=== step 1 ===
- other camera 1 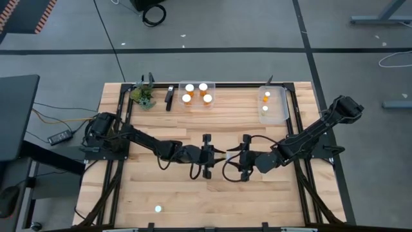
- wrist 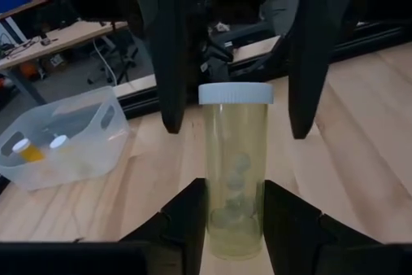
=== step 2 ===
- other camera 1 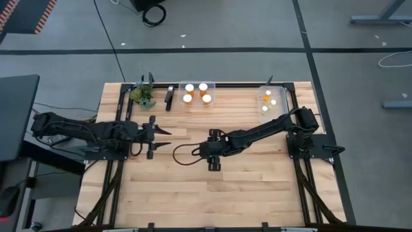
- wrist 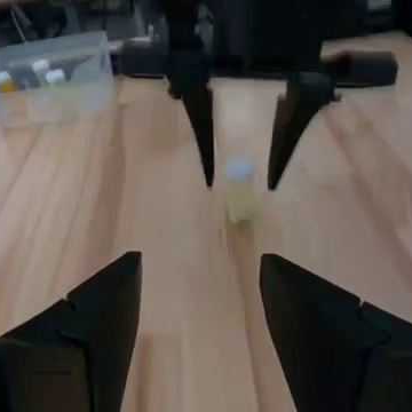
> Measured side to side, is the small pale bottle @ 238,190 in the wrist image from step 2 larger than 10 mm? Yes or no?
Yes.
